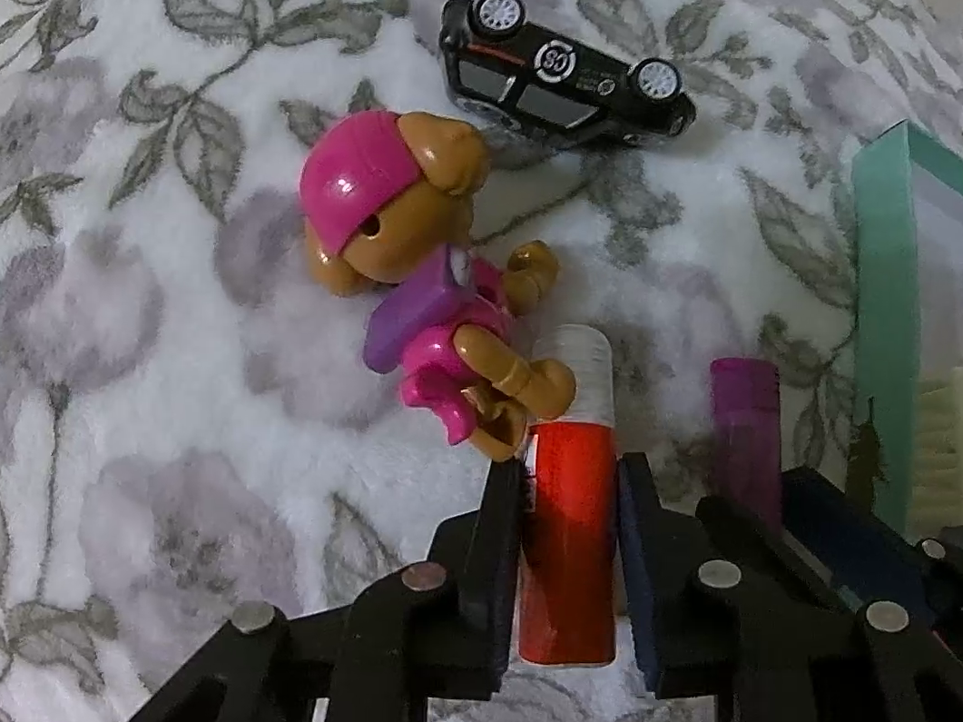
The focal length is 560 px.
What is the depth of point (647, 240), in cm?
15.7
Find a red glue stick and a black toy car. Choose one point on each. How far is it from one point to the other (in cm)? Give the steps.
Red glue stick: pixel (566, 570), depth ≈ 10.5 cm
Black toy car: pixel (521, 74), depth ≈ 12.9 cm
Difference across the image ≈ 11.2 cm
Depth difference = 12.9 - 10.5 = 2.4 cm
Total distance = √(difference across the image² + depth difference²) = √(11.2² + 2.4²) = 11.5 cm
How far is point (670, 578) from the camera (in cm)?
8.2
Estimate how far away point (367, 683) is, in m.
0.057
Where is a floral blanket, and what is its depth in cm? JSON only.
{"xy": [113, 423], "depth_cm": 10.4}
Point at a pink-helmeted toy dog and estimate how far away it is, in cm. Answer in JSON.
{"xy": [385, 185], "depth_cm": 10.4}
